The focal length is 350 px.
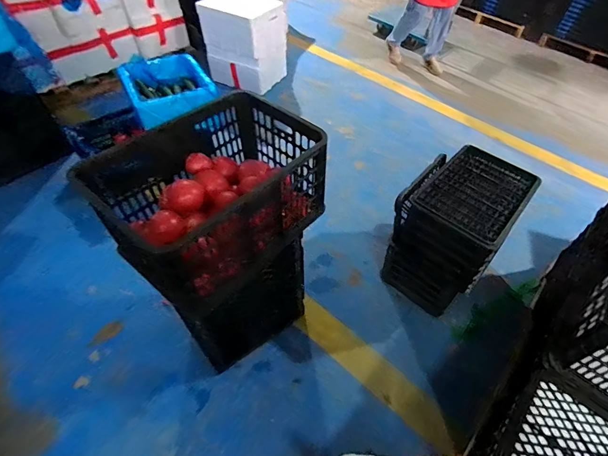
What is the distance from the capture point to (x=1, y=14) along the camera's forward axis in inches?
79.59

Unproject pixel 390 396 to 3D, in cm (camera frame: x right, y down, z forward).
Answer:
(30.2, 58.3, 117.8)

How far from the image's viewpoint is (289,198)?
2.894 ft

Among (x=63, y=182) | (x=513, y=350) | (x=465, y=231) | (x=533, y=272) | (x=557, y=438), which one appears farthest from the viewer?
(x=63, y=182)

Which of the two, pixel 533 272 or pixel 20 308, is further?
pixel 20 308

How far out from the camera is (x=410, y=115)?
2.353 metres

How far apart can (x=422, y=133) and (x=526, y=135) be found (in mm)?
802

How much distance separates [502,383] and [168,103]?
198.8cm

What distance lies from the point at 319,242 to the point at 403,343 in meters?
0.602

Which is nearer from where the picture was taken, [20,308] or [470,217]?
[470,217]

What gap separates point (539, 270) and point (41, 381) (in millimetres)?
2071

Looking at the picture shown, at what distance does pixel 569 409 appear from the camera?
0.832 meters

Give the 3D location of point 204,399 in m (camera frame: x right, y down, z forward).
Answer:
(-0.343, 0.606, 1.279)

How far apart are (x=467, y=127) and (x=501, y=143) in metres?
0.238

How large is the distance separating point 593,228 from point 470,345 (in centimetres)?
64.8

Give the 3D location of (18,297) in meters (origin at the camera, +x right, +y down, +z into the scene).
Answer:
(-1.263, 0.312, 1.717)

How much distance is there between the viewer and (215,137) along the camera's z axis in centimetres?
103.9

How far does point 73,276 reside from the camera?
1.798m

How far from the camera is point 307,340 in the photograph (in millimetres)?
1370

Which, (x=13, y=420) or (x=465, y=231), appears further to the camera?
(x=13, y=420)

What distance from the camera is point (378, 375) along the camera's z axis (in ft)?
4.045

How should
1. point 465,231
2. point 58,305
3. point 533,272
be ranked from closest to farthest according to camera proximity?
point 465,231 → point 533,272 → point 58,305

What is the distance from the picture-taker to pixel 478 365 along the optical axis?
1310mm
